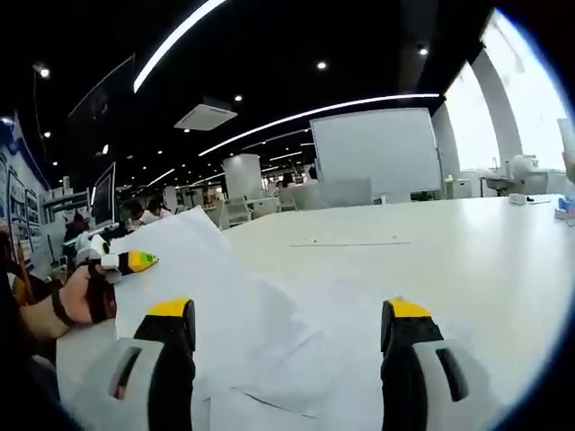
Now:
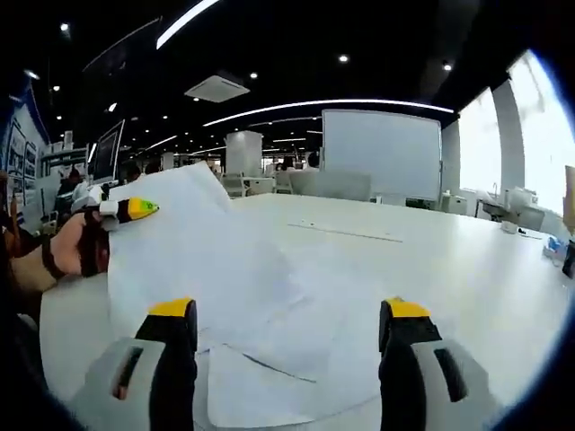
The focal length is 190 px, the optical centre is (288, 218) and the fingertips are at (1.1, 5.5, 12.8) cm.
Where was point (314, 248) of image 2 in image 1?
[317, 268]
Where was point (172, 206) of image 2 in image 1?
[170, 255]
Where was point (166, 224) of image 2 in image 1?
[166, 272]
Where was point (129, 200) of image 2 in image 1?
[129, 253]
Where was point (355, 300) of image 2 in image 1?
[361, 319]
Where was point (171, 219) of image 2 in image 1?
[170, 268]
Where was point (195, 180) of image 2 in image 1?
[190, 225]
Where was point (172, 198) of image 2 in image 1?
[169, 248]
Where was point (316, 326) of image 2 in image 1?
[320, 356]
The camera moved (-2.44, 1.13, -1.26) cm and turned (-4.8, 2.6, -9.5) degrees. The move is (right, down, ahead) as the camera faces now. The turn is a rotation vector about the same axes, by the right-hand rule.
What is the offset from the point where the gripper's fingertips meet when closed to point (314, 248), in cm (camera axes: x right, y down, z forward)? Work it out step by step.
Match in image 1: (317, 268)
Lens distortion: small
Corrected for the turn = (317, 268) rotated by (4.8, -2.6, 9.5) degrees = (301, 254)
Parallax in x = 301 − 314 = -13 px
Pixels from centre = 301 − 288 = 13 px
Depth = (focal length × move right − pixels from centre × move ahead) / parallax = (190 × (-2.44) − 13 × (-1.26)) / (-13) = (-463.6 − (-16.38)) / (-13) = -447.22 / (-13) = 34.4 cm
Right of the camera ≈ 4.9 cm
Down from the camera ≈ 5.6 cm
From the fingertips = (right, down, depth) − fingertips = (4.9, 5.6, 34.4) − (1.1, 5.5, 12.8) = (3.8, 0.1, 21.6) cm
Would closing now pinch that exact spot? no
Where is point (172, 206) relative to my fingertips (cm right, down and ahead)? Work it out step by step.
Match in image 1: (170, 255)
Lens distortion: too large to triangulate
Depth ≈ 23.7 cm
Right of the camera ≈ -16.8 cm
Down from the camera ≈ -1.7 cm
From the fingertips = (right, down, depth) − fingertips = (-16.8, -1.7, 23.7) − (1.1, 5.5, 12.8) = (-17.9, -7.2, 10.9) cm
Would closing now pinch that exact spot? no
